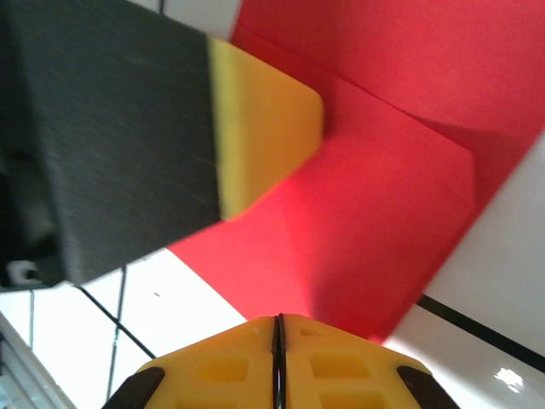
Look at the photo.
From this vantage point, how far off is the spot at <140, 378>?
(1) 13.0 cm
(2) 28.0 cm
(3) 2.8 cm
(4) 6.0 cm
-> 4
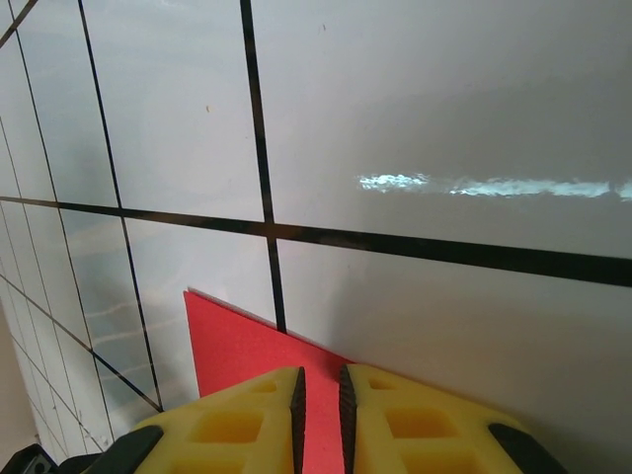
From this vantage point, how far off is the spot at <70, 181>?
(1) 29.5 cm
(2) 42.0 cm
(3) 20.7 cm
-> 3
